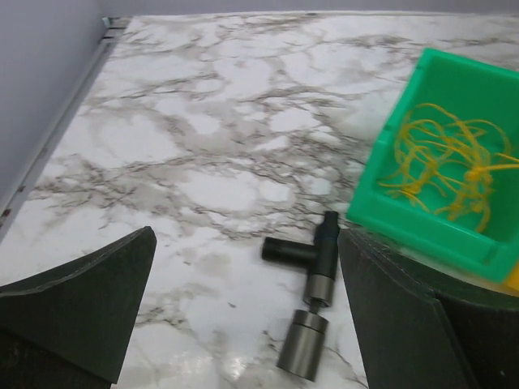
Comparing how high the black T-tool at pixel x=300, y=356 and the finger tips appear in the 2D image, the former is lower.
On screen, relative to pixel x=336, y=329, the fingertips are higher.
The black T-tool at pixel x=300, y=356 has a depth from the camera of 20 cm.
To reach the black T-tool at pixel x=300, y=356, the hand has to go right.
